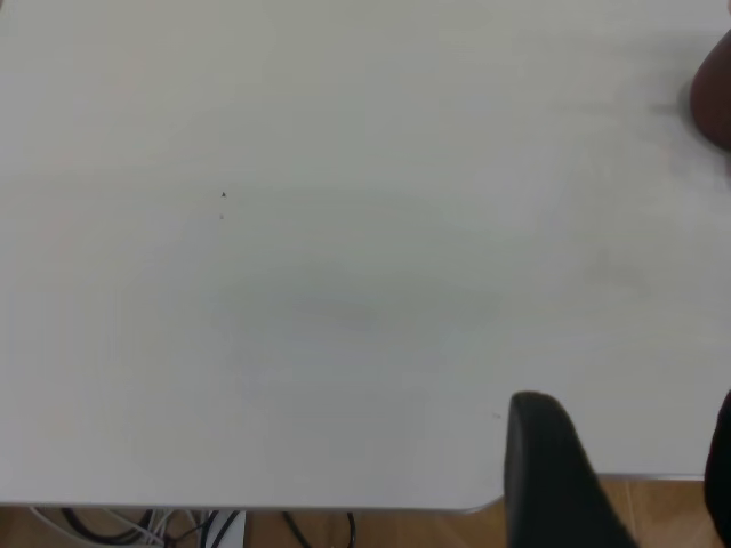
### Depth check: is point (99,402) in front of point (313,145) from the camera's point of view? Yes or no?
yes

### Point (688,427) is how far from the camera?
around 48.3 centimeters

### I want to know how far point (133,119) is from the camera.
around 57.7 centimeters

### How far does the camera sit from point (123,449)?
around 46.7 centimeters

### Range to point (629,394)?
around 49.1 centimeters

### Distance of point (182,265) from the lens?
around 52.3 centimeters

### Distance of point (313,145) relative to point (123,449)?
around 27.2 centimeters

